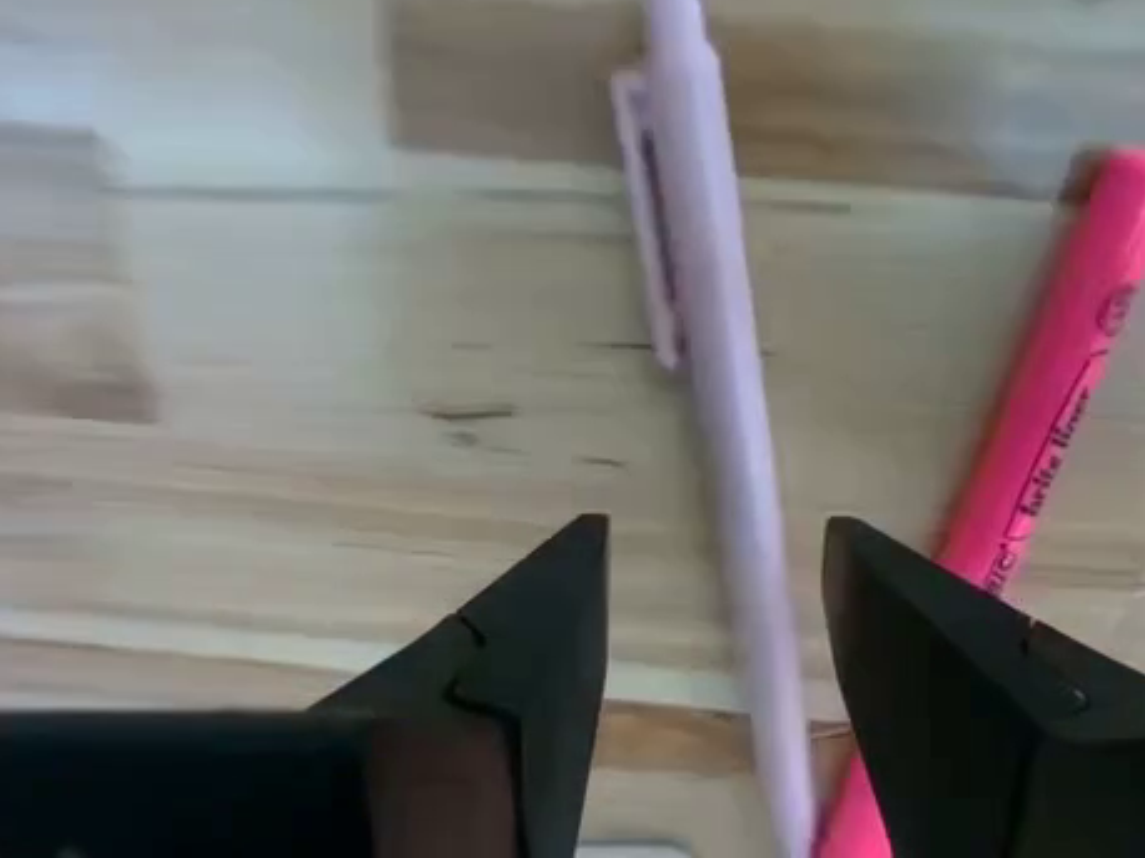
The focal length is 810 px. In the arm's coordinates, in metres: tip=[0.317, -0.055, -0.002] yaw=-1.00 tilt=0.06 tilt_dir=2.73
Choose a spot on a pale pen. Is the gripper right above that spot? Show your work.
Pale pen: pixel (714, 385)
Going straight down, the gripper lands at: (728, 507)
Gap right in the picture: about -0.003 m
Gap up in the picture: about 0.020 m
Picture right, in the arm's axes = (cos(yaw), sin(yaw)) = (cos(-1.00), sin(-1.00)) = (0.540, -0.841)
Picture up, in the arm's axes = (-sin(yaw), cos(yaw)) = (0.841, 0.540)
Move = gap right * picture right + gap up * picture up = -0.003 * (0.540, -0.841) + 0.020 * (0.841, 0.540) = (0.015, 0.013) m
New position = tip + move = (0.317, -0.055) + (0.015, 0.013) = (0.332, -0.042) m
Length of the move = sqrt(0.015^2 + 0.013^2) = 0.01985 m
Lined up (within 0.02 m)? 0.01985 < 0.02, so yes
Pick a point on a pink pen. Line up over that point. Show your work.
Pink pen: pixel (1026, 482)
Going straight down, the gripper lands at: (728, 507)
Gap right in the picture: about 0.041 m
Gap up in the picture: about 0.008 m
Picture right, in the arm's axes = (cos(yaw), sin(yaw)) = (cos(-1.00), sin(-1.00)) = (0.540, -0.841)
Picture up, in the arm's axes = (-sin(yaw), cos(yaw)) = (0.841, 0.540)
Move = gap right * picture right + gap up * picture up = 0.041 * (0.540, -0.841) + 0.008 * (0.841, 0.540) = (0.029, -0.030) m
New position = tip + move = (0.317, -0.055) + (0.029, -0.030) = (0.346, -0.085) m
Length of the move = sqrt(0.029^2 + (-0.030)^2) = 0.042 m
Lined up to begin with (within 0.02 m)? 0.042 >= 0.02, so no
